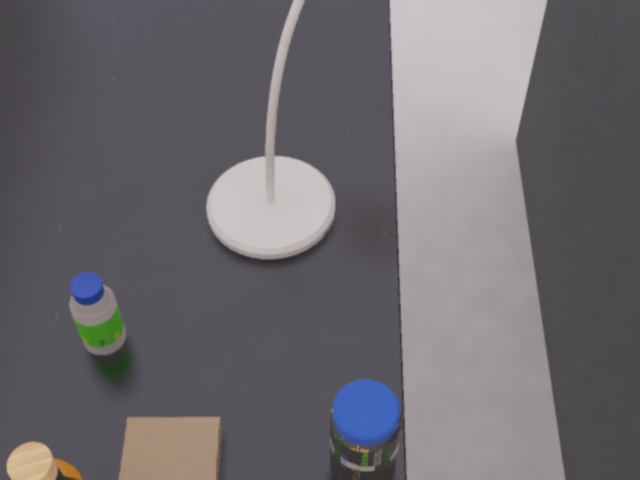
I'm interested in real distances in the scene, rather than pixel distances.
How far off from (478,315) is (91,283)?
45.99 inches

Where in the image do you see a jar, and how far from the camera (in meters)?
[364,432], 0.765 meters

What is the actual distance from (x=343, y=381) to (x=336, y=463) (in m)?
0.118

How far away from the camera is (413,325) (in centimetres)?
190.1

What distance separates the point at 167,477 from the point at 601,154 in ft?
3.090

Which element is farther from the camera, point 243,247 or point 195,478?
point 243,247

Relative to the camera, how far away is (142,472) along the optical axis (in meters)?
0.843

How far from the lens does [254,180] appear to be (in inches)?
42.03

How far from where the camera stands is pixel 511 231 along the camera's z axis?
2050mm

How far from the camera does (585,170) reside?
5.188 ft

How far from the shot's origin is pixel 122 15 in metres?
1.281

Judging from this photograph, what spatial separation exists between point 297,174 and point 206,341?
233mm

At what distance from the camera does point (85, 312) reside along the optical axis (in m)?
0.892

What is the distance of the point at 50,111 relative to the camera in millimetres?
1166

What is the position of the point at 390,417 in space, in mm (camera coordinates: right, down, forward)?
(59, 148, 773)

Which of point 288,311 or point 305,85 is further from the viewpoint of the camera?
point 305,85

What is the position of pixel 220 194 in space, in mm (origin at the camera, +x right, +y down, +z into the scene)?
(-113, -52, 1055)

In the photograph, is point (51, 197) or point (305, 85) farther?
point (305, 85)
